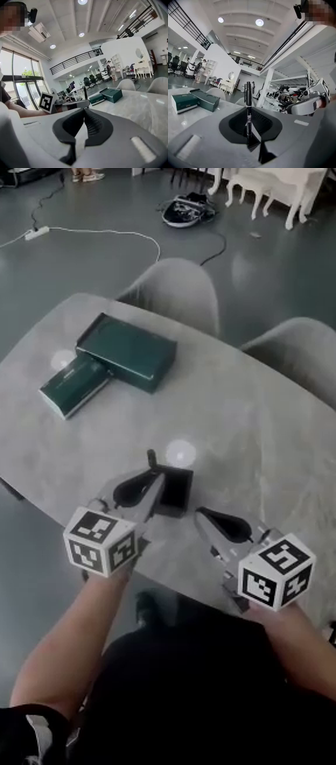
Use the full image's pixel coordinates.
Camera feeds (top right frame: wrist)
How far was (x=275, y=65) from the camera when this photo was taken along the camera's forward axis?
2381 mm

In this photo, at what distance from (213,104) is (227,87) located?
3058mm

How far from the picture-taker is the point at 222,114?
1.033 feet

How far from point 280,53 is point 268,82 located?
64.23 inches

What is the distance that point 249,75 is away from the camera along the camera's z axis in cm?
550.0

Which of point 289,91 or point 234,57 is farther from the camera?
point 234,57

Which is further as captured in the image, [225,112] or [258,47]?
[258,47]

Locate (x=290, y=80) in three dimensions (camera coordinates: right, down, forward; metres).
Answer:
(1.206, -0.104, 1.355)

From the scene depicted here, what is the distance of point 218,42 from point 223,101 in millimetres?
7107

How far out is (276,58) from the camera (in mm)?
2235

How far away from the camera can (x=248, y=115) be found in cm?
10.1

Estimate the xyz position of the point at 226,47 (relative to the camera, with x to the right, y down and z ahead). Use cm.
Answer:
(-347.5, -500.4, 532.9)

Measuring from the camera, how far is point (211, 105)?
0.273 metres

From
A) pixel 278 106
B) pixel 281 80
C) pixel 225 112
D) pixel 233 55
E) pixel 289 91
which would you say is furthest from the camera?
pixel 233 55

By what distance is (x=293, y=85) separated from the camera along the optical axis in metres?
1.685

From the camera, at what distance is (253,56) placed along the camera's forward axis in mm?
6121

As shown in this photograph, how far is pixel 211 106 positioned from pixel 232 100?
238.9 centimetres
